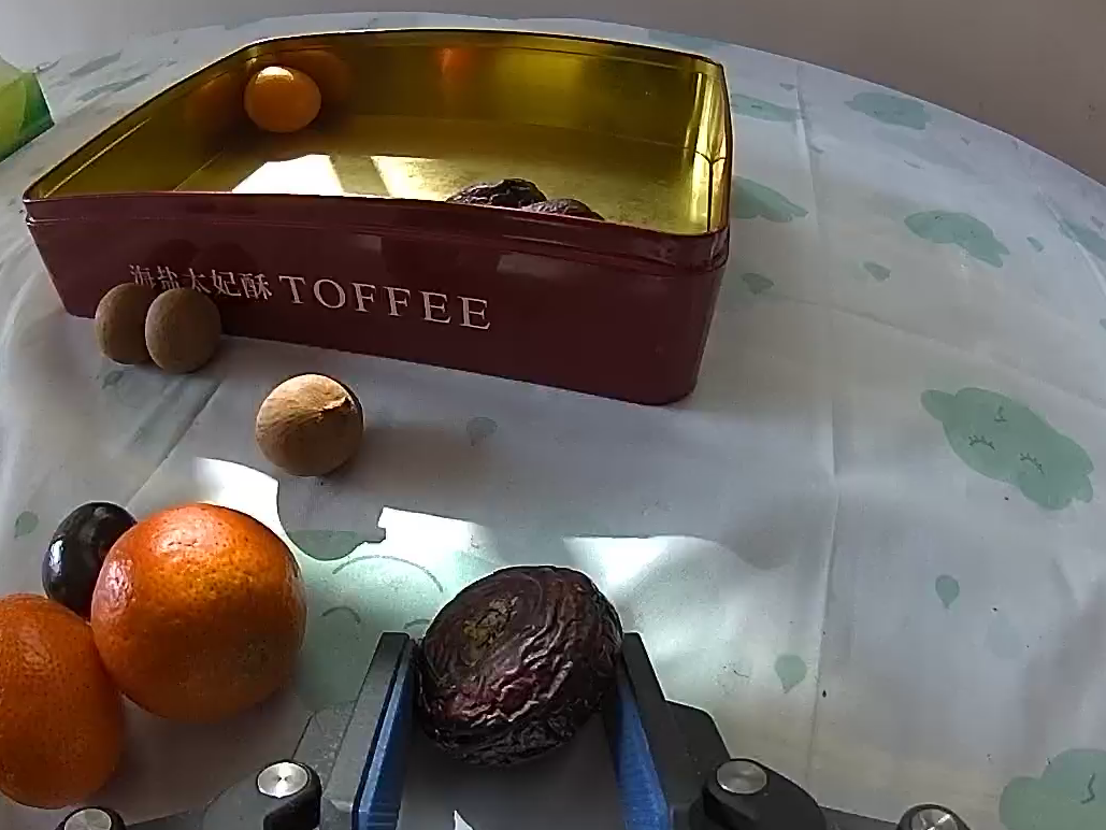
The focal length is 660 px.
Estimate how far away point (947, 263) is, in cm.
22.9
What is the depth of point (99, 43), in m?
0.673
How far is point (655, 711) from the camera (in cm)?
9.2
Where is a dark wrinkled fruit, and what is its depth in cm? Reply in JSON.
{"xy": [521, 650], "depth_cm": 10.3}
